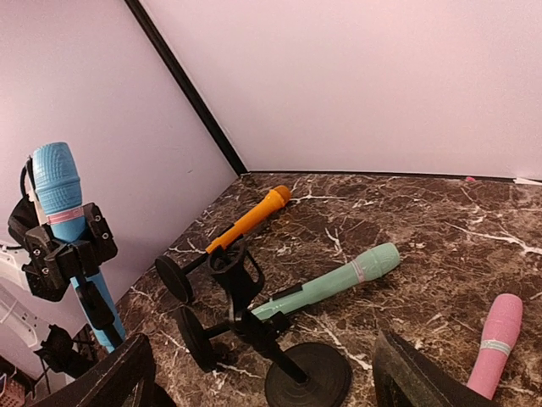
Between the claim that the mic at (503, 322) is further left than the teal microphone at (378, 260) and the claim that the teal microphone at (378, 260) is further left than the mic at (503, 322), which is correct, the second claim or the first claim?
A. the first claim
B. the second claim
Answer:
B
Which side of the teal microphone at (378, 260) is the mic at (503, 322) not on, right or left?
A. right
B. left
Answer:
B
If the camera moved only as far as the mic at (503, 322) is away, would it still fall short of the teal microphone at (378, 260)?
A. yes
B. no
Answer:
A
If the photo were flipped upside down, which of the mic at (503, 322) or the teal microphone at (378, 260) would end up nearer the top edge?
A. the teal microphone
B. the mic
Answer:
B
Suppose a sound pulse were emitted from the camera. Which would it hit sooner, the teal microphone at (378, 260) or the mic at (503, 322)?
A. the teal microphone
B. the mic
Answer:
B
